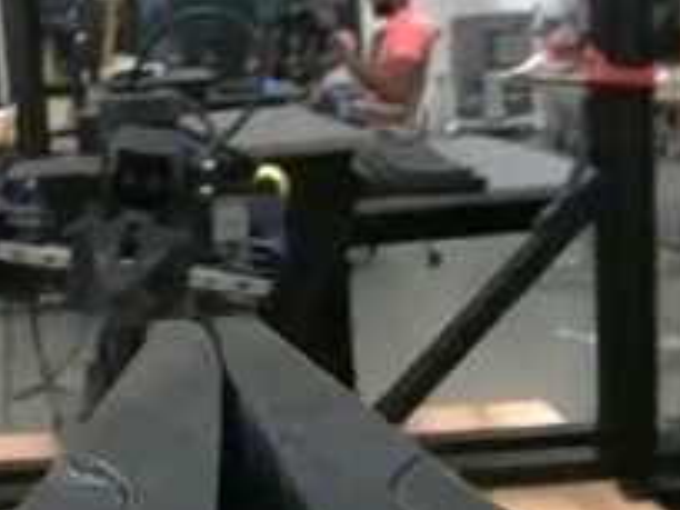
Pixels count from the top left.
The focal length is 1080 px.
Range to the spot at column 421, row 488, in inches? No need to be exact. 3 in
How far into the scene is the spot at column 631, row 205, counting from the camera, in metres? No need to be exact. 0.84 m
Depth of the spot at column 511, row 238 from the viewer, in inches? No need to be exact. 59 in
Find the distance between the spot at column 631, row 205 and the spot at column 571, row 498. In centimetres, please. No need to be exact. 22 cm
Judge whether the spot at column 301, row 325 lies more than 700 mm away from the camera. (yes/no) yes
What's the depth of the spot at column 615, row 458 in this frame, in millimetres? 888 mm
